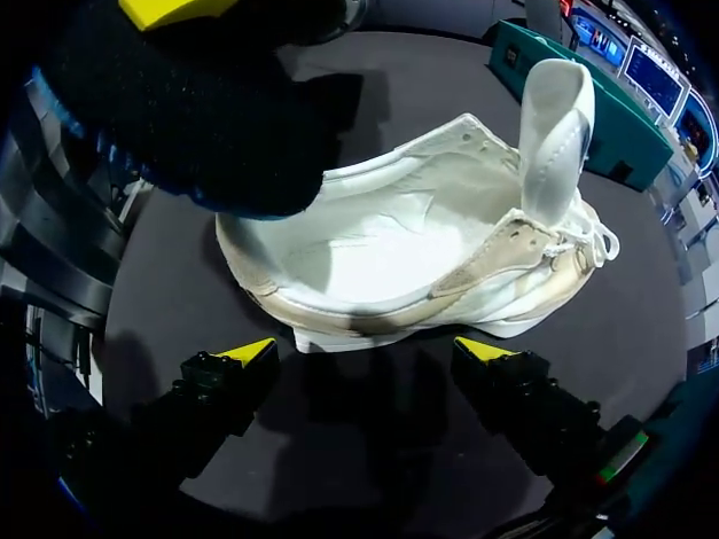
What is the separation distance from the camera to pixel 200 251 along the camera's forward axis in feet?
0.688

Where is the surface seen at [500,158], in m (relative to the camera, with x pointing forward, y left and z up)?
(0.105, -0.076, 0.059)

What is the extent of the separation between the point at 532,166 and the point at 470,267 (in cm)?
4.2

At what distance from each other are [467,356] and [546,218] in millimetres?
68

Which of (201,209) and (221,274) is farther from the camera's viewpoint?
(201,209)

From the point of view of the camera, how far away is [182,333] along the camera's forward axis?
0.585 feet

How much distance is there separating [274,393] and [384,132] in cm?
29.0

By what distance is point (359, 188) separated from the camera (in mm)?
125

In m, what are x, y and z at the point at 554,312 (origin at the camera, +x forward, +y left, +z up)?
(0.163, -0.173, -0.042)

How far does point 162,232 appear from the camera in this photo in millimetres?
225

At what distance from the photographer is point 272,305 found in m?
0.094

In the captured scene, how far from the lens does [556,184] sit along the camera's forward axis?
0.190ft

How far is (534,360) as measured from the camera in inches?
2.69

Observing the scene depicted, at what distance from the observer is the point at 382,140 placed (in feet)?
0.818

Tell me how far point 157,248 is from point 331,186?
0.248 meters

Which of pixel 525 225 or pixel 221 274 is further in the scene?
pixel 221 274

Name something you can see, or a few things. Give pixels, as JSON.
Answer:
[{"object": "insole", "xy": [189, 119]}]

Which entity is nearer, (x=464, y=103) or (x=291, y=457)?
(x=291, y=457)
